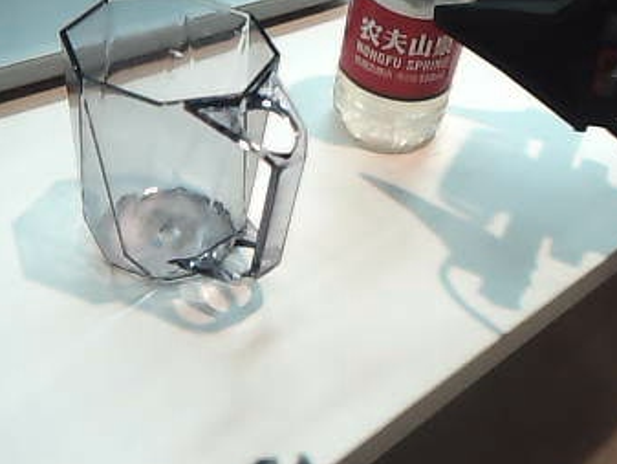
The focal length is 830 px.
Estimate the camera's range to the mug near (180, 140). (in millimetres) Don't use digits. Three hundred five millimetres.
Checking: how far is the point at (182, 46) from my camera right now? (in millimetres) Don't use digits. Three hundred fifty-seven millimetres.
